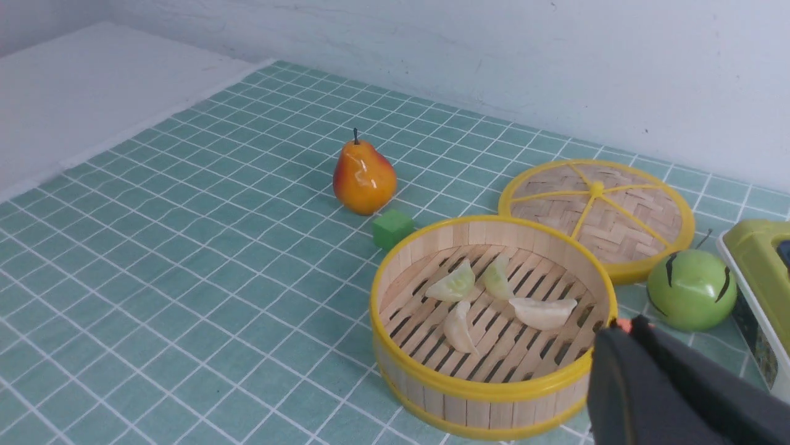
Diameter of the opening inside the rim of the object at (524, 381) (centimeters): 21.6 cm
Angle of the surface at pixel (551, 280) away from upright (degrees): 87°
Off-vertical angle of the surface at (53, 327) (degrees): 90°
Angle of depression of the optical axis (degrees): 38°
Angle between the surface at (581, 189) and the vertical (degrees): 82°
